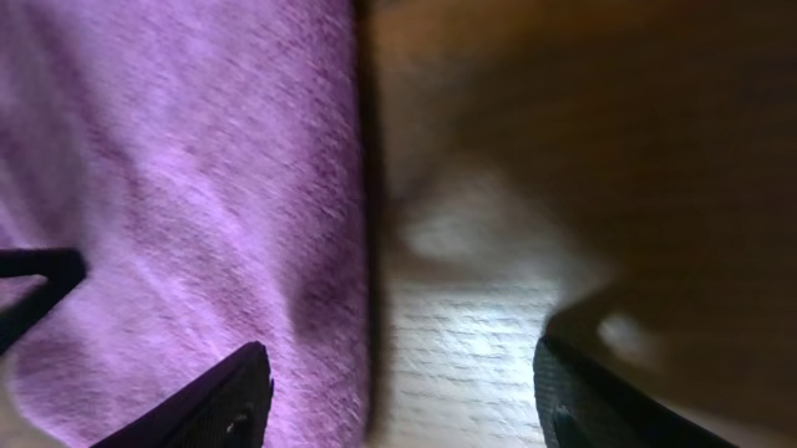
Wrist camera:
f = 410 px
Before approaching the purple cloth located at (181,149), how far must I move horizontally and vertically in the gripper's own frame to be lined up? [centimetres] It's 7.0 cm to the left and 3.8 cm up in the gripper's frame.
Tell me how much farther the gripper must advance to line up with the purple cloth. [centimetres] Around 5.6 cm forward.
